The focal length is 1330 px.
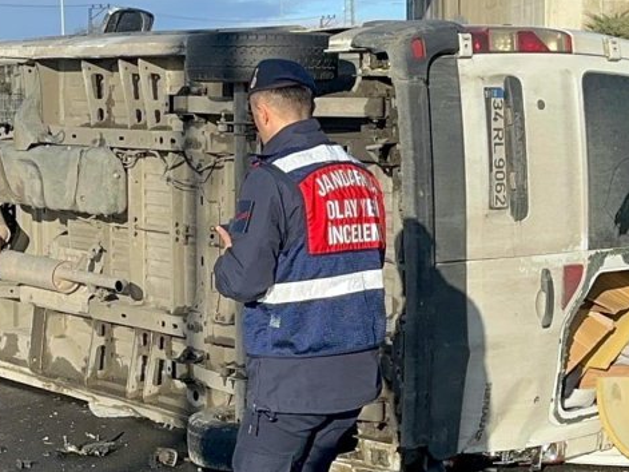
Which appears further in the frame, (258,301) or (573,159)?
(573,159)

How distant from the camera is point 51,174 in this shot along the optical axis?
6.79 metres

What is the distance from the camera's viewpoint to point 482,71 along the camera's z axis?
5.18 metres

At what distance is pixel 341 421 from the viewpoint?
3.82 m

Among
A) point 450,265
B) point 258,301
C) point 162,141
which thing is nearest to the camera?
point 258,301

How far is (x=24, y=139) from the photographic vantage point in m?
7.12

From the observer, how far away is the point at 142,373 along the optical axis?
21.7ft

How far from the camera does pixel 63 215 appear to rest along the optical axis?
23.9 ft

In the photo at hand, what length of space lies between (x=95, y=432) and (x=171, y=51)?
6.37 ft

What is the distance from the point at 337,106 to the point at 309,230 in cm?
150

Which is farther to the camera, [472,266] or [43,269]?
[43,269]

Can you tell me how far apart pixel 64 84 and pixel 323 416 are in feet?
12.7

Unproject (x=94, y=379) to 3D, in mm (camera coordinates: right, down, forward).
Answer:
(-1140, 738, 6897)

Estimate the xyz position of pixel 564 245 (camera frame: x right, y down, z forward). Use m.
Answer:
(1.01, 0.04, 5.35)

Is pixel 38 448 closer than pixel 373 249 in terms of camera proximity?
No

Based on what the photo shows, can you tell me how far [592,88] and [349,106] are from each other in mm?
1047

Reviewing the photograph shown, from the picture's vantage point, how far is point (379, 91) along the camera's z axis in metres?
5.20

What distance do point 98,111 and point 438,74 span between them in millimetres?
2318

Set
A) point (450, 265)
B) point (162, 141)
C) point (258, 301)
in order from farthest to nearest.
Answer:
point (162, 141) → point (450, 265) → point (258, 301)

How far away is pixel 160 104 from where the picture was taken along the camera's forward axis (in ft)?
20.6

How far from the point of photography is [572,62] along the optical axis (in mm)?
5367

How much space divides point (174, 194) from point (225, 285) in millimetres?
2562

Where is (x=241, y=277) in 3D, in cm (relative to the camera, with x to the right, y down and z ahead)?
(-20, 11, 368)
